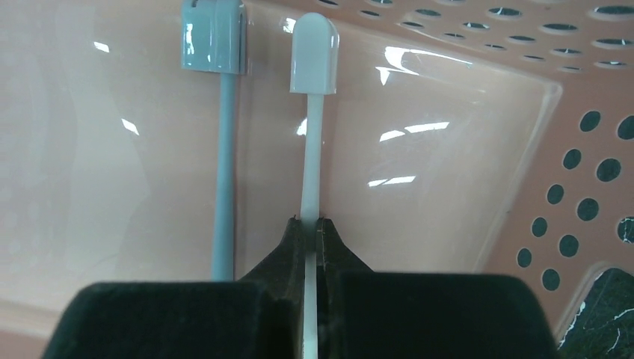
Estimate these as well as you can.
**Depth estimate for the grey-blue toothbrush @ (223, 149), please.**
0.139 m

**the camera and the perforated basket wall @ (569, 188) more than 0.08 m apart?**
yes

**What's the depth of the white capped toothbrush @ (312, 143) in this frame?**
0.130 m

